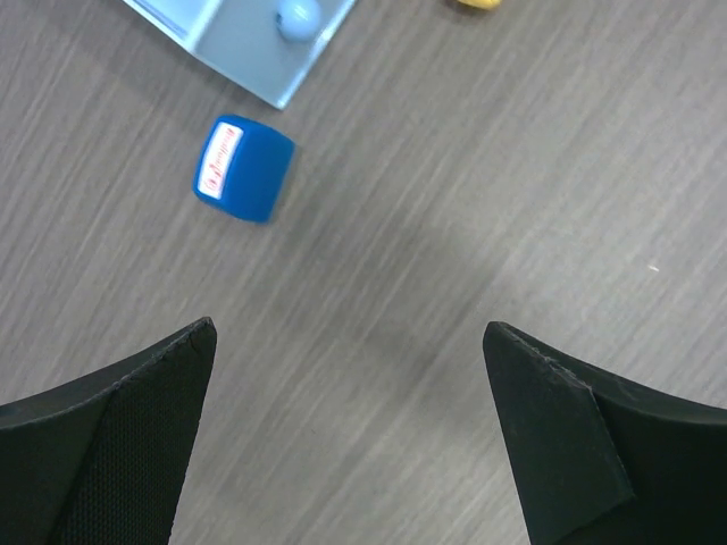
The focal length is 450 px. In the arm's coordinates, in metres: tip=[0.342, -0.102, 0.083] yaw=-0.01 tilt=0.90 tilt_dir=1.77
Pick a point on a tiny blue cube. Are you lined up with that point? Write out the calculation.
Tiny blue cube: pixel (245, 158)
Where the gripper would land if it went straight down: (391, 312)
Error right in the image: about -0.052 m
Error up in the image: about 0.065 m
Image right, in the arm's axes = (cos(yaw), sin(yaw)) = (cos(-0.01), sin(-0.01)) = (1.000, -0.010)
Image up, in the arm's axes = (-sin(yaw), cos(yaw)) = (0.010, 1.000)
Move = error right * image right + error up * image up = -0.052 * (1.000, -0.010) + 0.065 * (0.010, 1.000) = (-0.051, 0.066) m
New position = tip + move = (0.342, -0.102) + (-0.051, 0.066) = (0.291, -0.036) m
Length of the move = sqrt((-0.051)^2 + 0.066^2) = 0.083 m
Lined up (within 0.02 m)? 0.083 >= 0.02, so no
